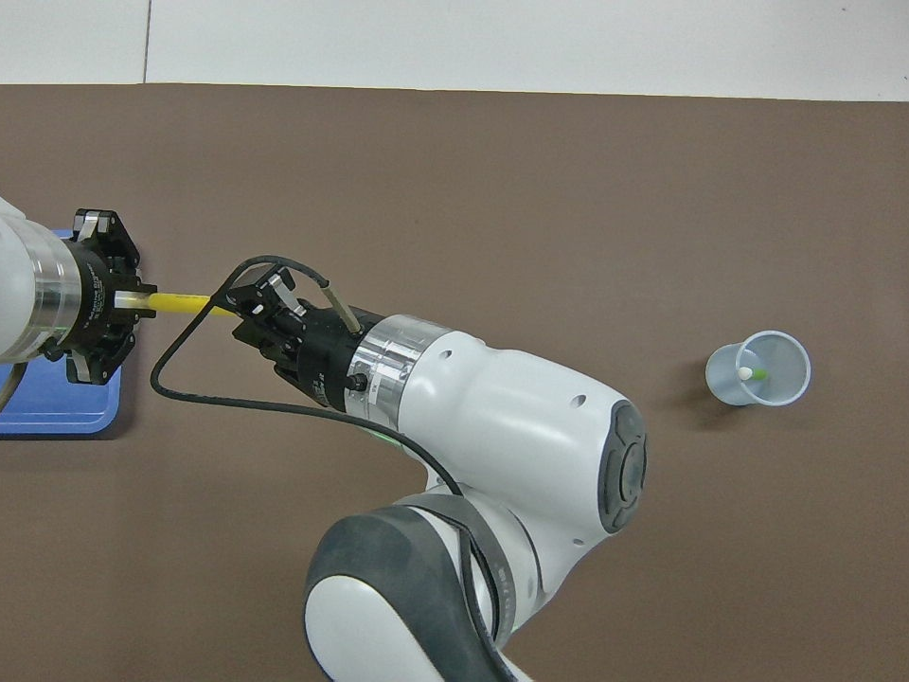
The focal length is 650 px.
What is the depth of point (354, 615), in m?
0.31
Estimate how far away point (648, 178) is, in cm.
92.5
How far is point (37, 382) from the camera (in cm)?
85.7
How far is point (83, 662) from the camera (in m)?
0.81
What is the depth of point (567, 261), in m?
0.90
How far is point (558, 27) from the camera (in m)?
0.95
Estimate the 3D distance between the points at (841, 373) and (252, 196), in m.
0.85
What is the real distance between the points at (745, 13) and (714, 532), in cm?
75.1
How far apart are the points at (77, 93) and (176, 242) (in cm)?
27.0
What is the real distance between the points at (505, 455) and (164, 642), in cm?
67.3
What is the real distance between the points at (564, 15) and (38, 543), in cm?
102.8
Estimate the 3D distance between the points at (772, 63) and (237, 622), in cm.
106.8
